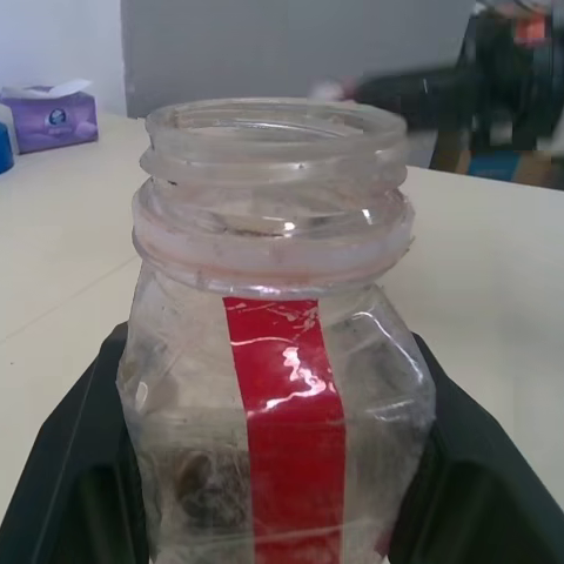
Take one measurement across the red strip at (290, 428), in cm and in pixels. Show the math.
Actual size ~ 1.2 cm
Endpoints: (246, 434), (343, 422)
Size in the image = sqrt((343 - 246)**2 + (434 - 422)**2) = 98 px
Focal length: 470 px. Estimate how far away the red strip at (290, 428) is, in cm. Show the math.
Depth = focal length * actual size / size in the image = 470 * 1.2 / 98 = 5.8 cm
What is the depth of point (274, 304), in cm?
6.5
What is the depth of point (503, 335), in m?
0.290
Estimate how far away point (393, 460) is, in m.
0.061
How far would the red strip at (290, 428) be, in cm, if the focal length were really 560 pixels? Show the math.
Depth = focal length * actual size / size in the image = 560 * 1.2 / 98 = 6.9 cm
